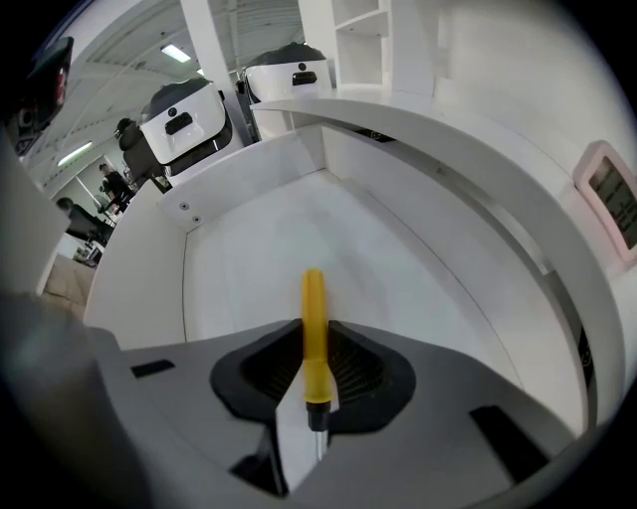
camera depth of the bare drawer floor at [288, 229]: 180 millimetres
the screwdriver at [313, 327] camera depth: 105 millimetres
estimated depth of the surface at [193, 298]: 151 millimetres
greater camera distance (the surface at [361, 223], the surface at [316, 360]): the surface at [361, 223]
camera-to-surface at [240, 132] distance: 1096 millimetres
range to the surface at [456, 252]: 103 millimetres
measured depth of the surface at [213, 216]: 223 millimetres
